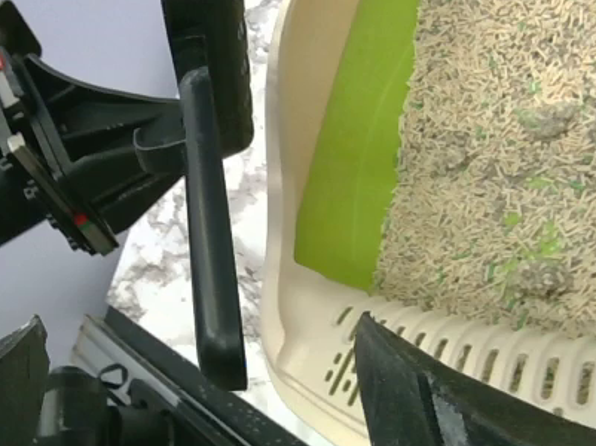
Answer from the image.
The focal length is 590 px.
the handle seen at (213, 231) physical width: 1.1 centimetres
the handle seen at (213, 231) depth value: 16.3 centimetres
